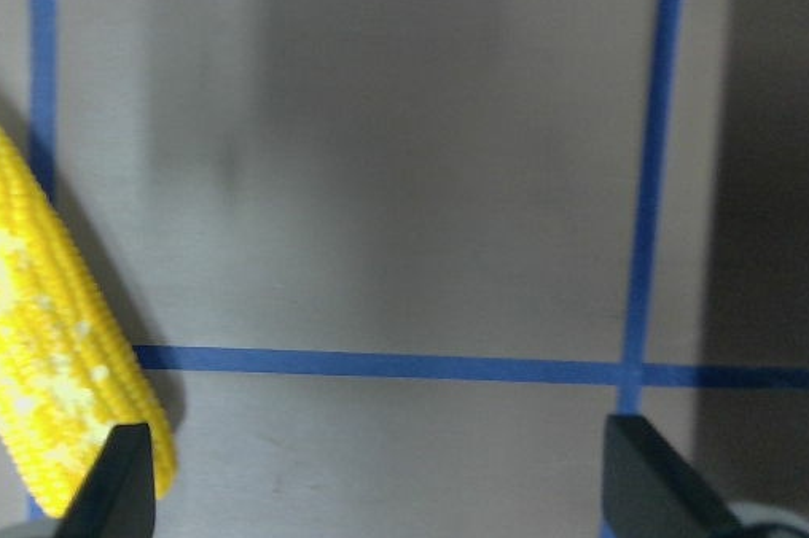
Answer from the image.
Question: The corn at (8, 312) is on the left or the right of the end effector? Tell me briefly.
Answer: To line up with the corn at (8, 312), the gripper must shift left.

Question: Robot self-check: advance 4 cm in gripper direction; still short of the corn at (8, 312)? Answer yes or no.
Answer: Yes

